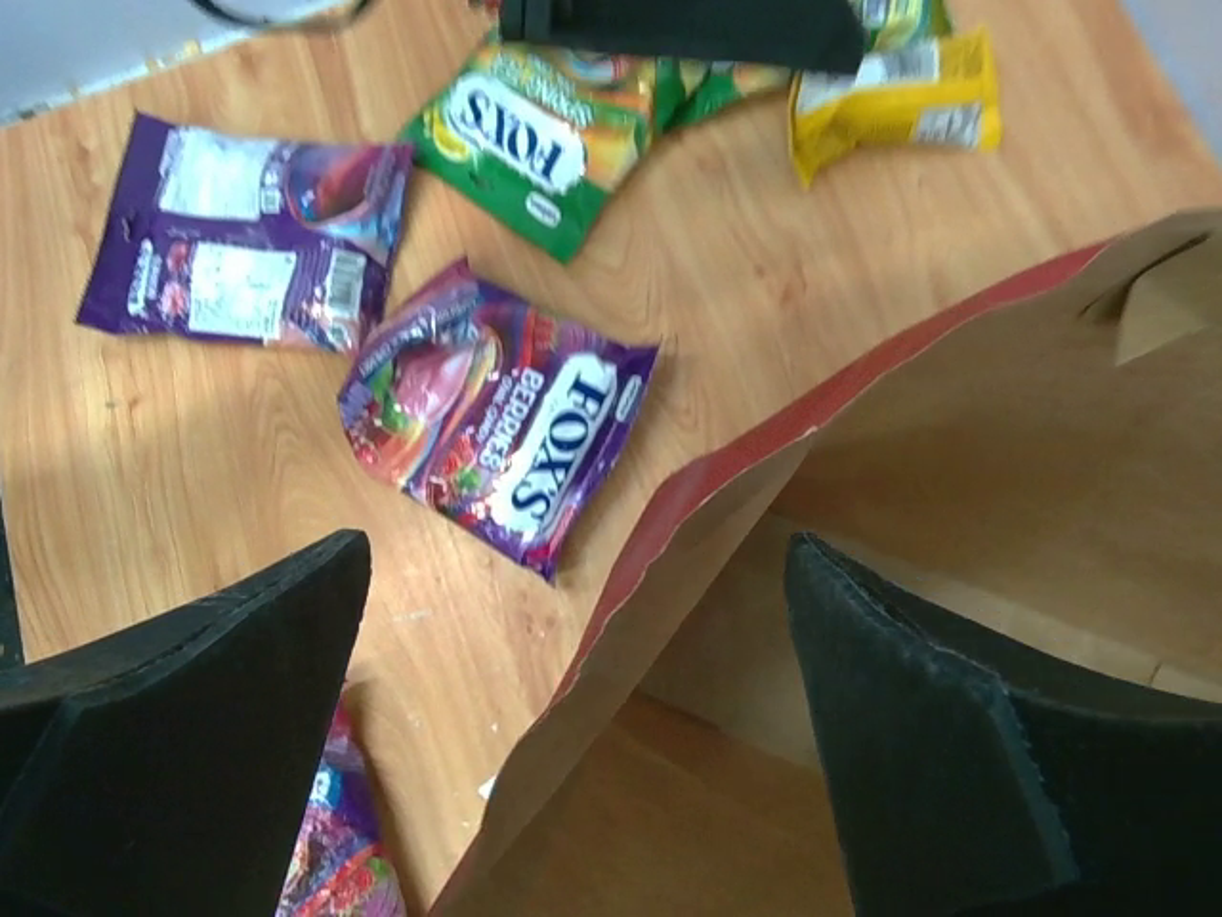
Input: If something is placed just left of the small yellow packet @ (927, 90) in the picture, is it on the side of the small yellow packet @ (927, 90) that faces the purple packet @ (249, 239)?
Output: yes
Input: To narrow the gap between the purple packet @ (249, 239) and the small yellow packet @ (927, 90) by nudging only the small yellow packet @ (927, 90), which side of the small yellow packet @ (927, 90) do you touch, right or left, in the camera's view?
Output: right
